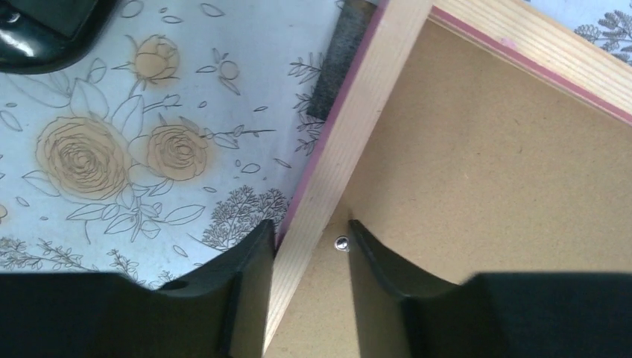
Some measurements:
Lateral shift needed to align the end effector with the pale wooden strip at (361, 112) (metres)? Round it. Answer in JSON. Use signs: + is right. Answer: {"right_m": 0.02}
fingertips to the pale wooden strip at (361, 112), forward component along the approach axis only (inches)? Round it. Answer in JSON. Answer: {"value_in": 1}
